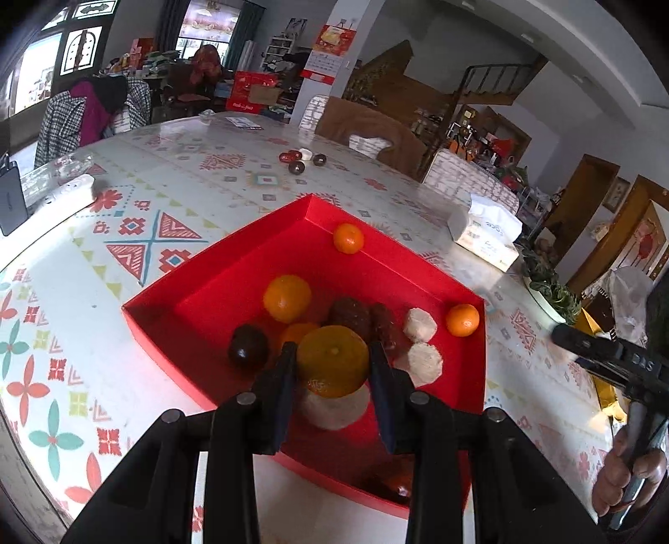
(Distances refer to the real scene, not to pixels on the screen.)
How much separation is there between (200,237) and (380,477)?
243mm

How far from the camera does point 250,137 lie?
0.48 m

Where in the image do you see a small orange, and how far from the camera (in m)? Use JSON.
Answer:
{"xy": [348, 237], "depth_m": 0.259}

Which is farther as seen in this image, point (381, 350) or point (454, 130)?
point (454, 130)

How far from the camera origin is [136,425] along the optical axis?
9.8 cm

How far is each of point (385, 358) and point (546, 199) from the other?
4308mm

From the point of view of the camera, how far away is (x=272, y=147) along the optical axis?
0.47m

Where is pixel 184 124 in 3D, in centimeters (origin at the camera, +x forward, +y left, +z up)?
(45.7, 35.8, 37.8)

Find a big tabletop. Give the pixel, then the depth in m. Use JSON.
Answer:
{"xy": [167, 197], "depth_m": 0.250}

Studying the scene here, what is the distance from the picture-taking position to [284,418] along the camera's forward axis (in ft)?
0.26

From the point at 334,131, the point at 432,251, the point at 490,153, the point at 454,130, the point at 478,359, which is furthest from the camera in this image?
the point at 490,153

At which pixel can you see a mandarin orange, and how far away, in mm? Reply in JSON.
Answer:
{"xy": [333, 361], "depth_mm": 106}

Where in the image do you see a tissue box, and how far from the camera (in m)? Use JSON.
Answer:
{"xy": [487, 237], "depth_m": 0.400}

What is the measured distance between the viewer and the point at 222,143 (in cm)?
41.5

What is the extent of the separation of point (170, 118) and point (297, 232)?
10.670ft

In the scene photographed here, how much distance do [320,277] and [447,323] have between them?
0.13 m

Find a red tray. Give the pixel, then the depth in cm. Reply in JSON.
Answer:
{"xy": [209, 289], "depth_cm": 18.3}

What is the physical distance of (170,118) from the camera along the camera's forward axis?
2.13 m

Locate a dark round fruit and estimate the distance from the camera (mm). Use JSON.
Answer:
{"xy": [248, 346], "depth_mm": 141}

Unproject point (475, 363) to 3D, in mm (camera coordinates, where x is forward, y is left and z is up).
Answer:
(193, -125, -71)

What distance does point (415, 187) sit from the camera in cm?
61.0

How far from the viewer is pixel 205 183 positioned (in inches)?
11.60

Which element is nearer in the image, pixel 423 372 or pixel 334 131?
pixel 423 372
